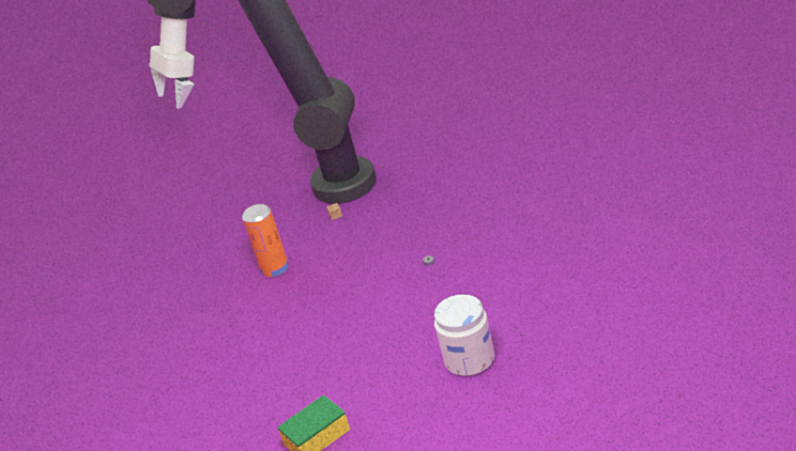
* **range to the surface at (345, 416) (meters):** 1.67
* **nearer of the jar at (464, 334) and the can at (266, 241):** jar
* **nearer the camera, the surface at (51, 155) or the sponge at (314, 427):** sponge at (314, 427)
* **distance camera to the surface at (350, 153) (meters):** 2.20
* **additional distance the surface at (495, 36) beyond the surface at (725, 82) (meters):** 0.39
* **range to the surface at (246, 7) (meters):** 2.02
